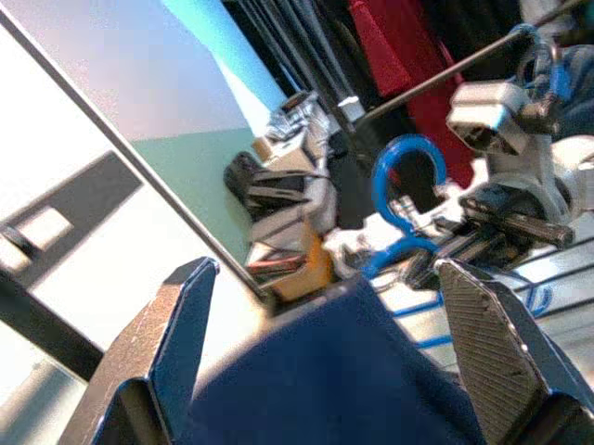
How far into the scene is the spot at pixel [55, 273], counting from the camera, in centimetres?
About 98.0 centimetres.
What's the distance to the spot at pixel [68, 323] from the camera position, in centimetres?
About 95.3 centimetres.
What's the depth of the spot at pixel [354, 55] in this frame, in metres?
About 0.884 metres.
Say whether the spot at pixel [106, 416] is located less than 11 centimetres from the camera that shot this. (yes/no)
Yes.
